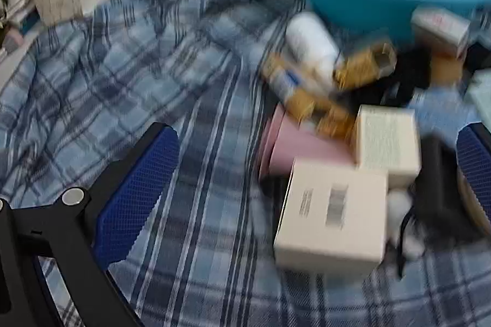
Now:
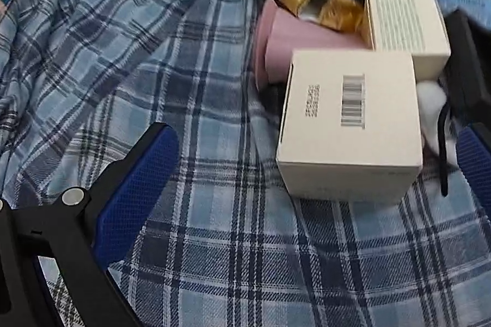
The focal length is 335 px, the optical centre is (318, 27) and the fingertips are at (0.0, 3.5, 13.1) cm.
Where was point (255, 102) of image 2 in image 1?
[256, 189]
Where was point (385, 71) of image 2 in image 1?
[364, 185]
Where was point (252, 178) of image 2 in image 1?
[247, 248]
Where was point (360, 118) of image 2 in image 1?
[340, 220]
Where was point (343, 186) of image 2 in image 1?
[320, 265]
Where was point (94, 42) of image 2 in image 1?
[114, 106]
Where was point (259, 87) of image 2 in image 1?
[261, 178]
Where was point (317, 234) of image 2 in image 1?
[296, 297]
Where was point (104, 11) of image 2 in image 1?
[125, 78]
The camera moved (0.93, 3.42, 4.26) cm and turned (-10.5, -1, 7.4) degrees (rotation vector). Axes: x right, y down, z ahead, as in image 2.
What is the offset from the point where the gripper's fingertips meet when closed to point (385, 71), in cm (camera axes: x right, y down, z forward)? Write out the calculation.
Match in image 1: (364, 185)
Lens distortion: too large to triangulate
Depth by eye ≈ 15.0 cm
Right of the camera = (x − centre x) × depth ÷ focal length = (385 − 318) × 15.0 ÷ 335 = 3.0 cm
Down from the camera = (y − centre y) × depth ÷ focal length = (71 − 27) × 15.0 ÷ 335 = 2.0 cm
From the fingertips = (right, down, depth) − fingertips = (3.0, 2.0, 15.0) − (0.0, 3.5, 13.1) = (3.0, -1.5, 1.9) cm
Between the fingers? no
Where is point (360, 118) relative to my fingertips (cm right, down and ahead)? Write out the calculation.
Match in image 1: (340, 220)
Lens distortion: too large to triangulate
Depth by eye ≈ 13.4 cm
Right of the camera ≈ 1.7 cm
Down from the camera ≈ 3.8 cm
From the fingertips = (right, down, depth) − fingertips = (1.7, 3.8, 13.4) − (0.0, 3.5, 13.1) = (1.7, 0.3, 0.3) cm
Between the fingers? yes
